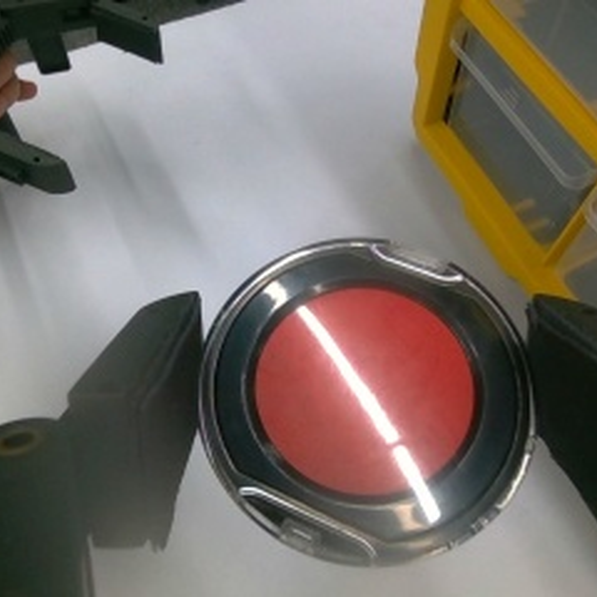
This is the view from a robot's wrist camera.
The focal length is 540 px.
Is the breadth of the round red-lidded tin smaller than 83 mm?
Yes.

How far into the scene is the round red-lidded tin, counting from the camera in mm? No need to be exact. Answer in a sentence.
The camera sees the round red-lidded tin at a depth of 83 mm.

